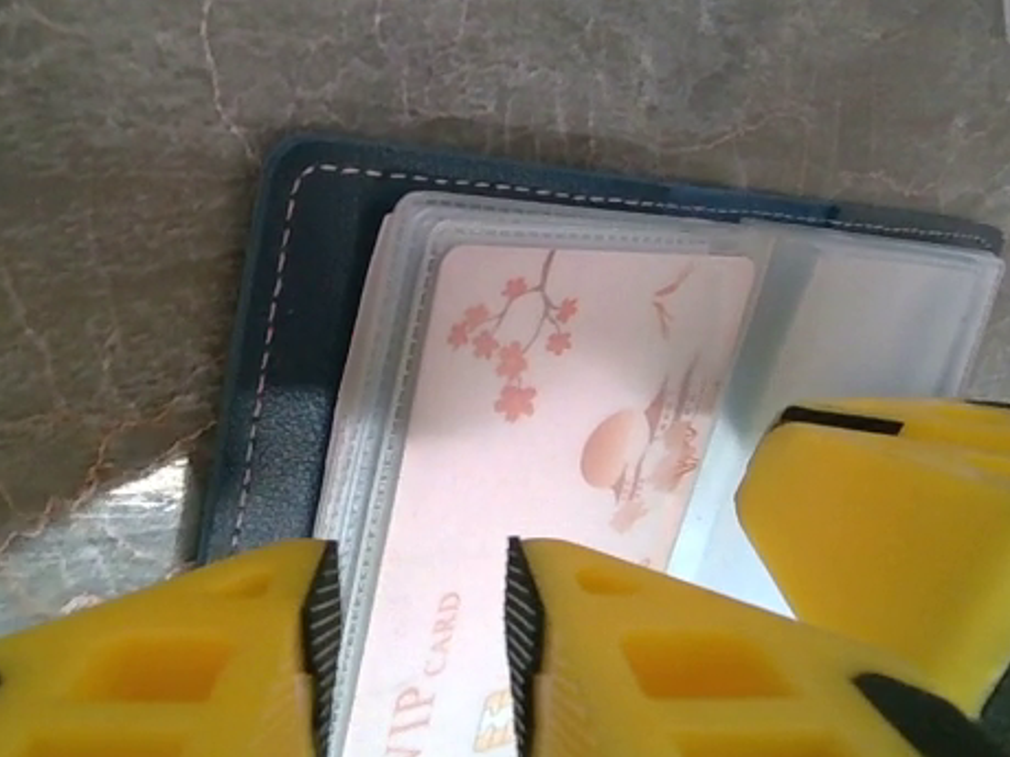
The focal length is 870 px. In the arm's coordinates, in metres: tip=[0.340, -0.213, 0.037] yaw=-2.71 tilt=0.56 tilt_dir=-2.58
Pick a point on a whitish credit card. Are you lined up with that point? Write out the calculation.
Whitish credit card: at (587, 367)
Going straight down, the gripper lands at: (345, 490)
Offset right in the picture ≈ 0.036 m
Offset up in the picture ≈ 0.008 m
Picture right, in the arm's axes = (cos(yaw), sin(yaw)) = (cos(-2.71), sin(-2.71)) = (-0.908, -0.418)
Picture up, in the arm's axes = (-sin(yaw), cos(yaw)) = (0.418, -0.908)
Move = offset right · picture right + offset up · picture up = 0.036 · (-0.908, -0.418) + 0.008 · (0.418, -0.908) = (-0.029, -0.022) m
Goal = tip + move = (0.340, -0.213) + (-0.029, -0.022) = (0.311, -0.235) m
Distance to move = √((-0.029)² + (-0.022)²) = 0.036 m
Lined up (within 0.02 m)? 0.036 ≥ 0.02, so no
